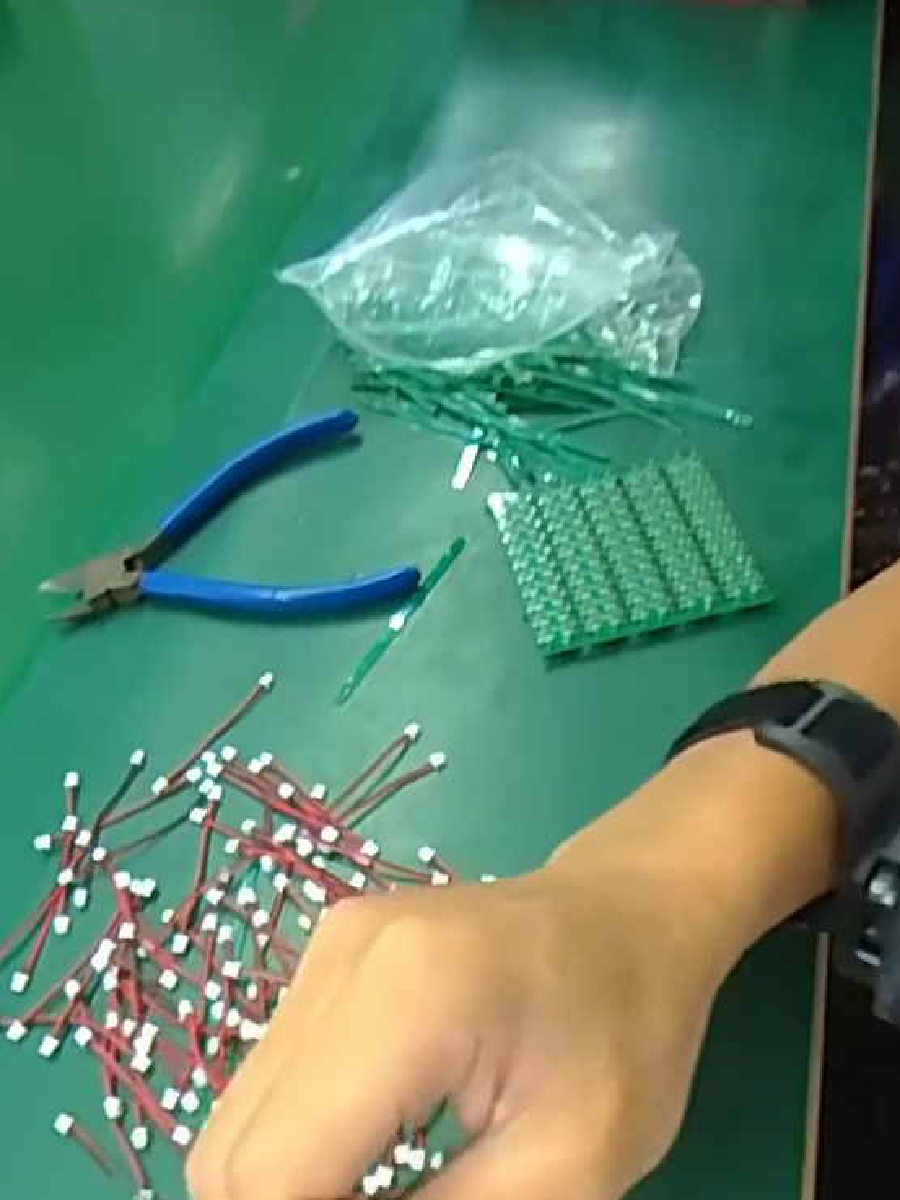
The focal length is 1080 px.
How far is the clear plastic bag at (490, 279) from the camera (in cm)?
49.0
